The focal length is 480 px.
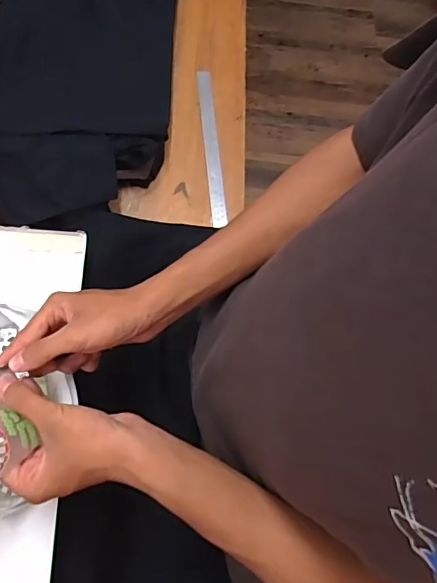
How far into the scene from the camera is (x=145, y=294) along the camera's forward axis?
16.83 inches

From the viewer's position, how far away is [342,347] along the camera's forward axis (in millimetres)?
293

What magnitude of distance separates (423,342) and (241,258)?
224 millimetres

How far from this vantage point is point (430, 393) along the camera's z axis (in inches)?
9.50

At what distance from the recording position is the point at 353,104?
1.849 metres

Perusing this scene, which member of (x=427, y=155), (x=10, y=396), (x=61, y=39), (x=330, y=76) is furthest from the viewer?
(x=330, y=76)

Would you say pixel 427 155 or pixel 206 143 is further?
pixel 206 143

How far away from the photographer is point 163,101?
0.827 meters

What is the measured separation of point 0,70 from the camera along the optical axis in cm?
68.6

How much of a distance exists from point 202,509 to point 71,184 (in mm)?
488

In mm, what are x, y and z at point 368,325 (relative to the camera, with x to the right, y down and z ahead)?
(78, 13, 277)

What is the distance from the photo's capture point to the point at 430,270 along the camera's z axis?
0.247 m

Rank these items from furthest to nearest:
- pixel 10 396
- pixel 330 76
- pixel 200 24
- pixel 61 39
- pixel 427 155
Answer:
pixel 330 76 > pixel 200 24 > pixel 61 39 > pixel 10 396 > pixel 427 155

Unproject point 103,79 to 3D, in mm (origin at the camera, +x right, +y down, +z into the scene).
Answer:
(-206, -384, 779)

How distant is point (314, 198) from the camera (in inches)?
18.07

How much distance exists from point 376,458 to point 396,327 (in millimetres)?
66

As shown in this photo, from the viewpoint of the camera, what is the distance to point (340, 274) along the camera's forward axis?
301mm

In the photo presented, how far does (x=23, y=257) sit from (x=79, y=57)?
41.9 centimetres

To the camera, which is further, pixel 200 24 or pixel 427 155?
pixel 200 24

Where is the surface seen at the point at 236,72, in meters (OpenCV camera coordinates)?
(0.033, -0.439, 0.886)

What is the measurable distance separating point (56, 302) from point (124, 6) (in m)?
0.681

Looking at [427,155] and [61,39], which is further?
[61,39]

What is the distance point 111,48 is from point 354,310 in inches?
29.11
